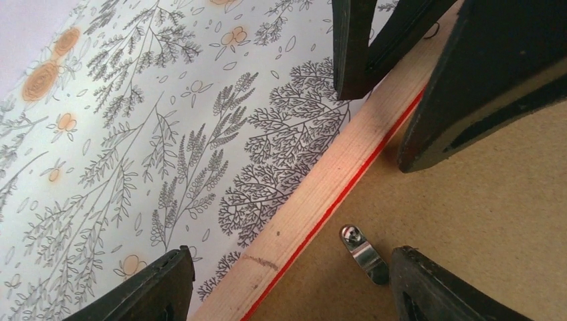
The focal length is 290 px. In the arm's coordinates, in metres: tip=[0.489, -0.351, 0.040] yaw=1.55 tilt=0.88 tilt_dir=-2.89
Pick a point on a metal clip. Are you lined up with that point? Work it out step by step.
Metal clip: pixel (369, 260)
Going straight down, the gripper lands at: (303, 266)
Error right in the image ≈ 0.024 m
Error up in the image ≈ 0.001 m
Image right, in the arm's axes = (cos(yaw), sin(yaw)) = (cos(1.55), sin(1.55)) = (0.021, 1.000)
Image up, in the arm's axes = (-sin(yaw), cos(yaw)) = (-1.000, 0.021)
Move = error right × image right + error up × image up = 0.024 × (0.021, 1.000) + 0.001 × (-1.000, 0.021) = (0.000, 0.024) m
Goal = tip + move = (0.489, -0.351) + (0.000, 0.024) = (0.489, -0.327) m
Distance to move = √(0.000² + 0.024²) = 0.024 m
Lined up (within 0.02 m)? 0.024 ≥ 0.02, so no
